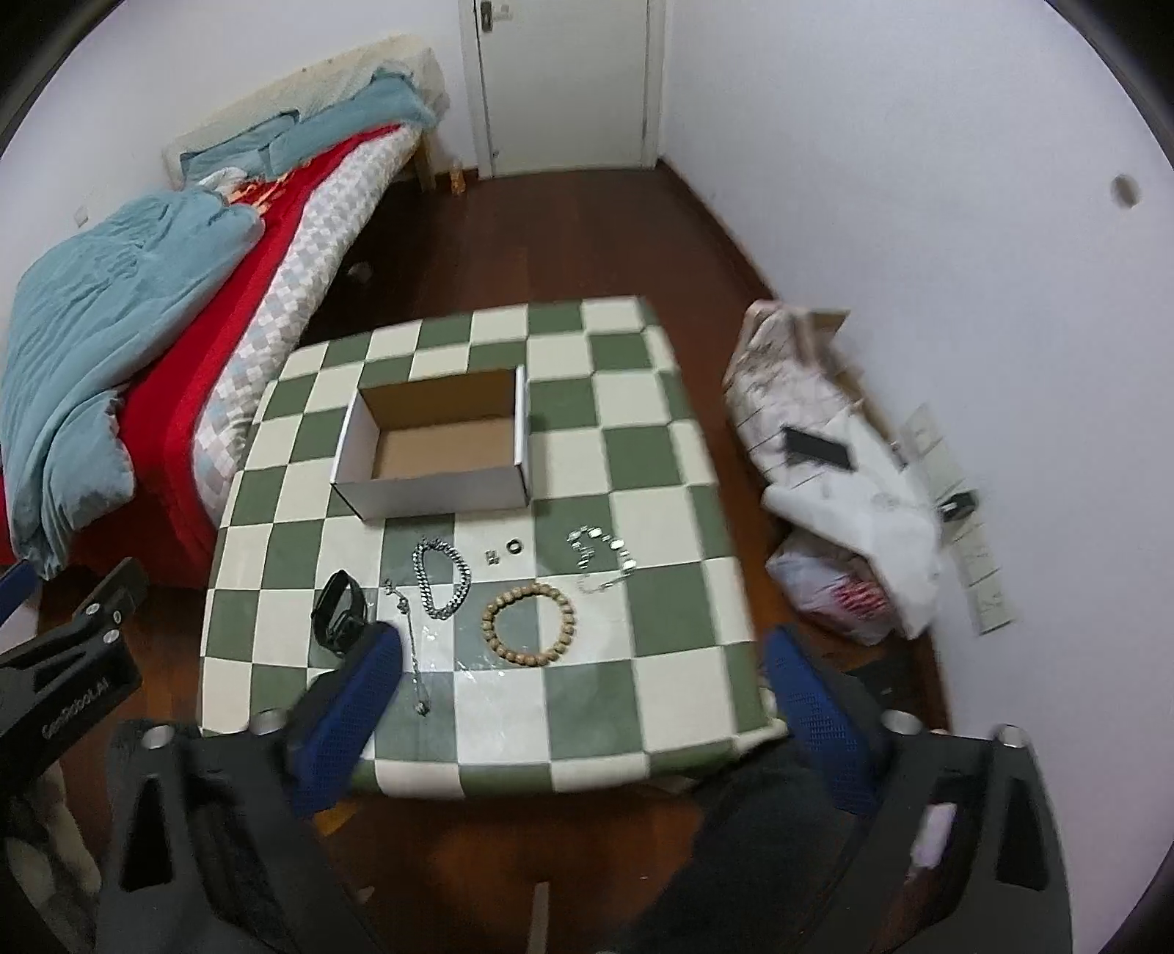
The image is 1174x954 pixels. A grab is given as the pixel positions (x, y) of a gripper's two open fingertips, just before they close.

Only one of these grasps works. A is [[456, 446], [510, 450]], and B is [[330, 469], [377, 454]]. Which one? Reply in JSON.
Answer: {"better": "B", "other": "misses"}

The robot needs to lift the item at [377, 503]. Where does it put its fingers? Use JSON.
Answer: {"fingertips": [[495, 439], [551, 441]]}

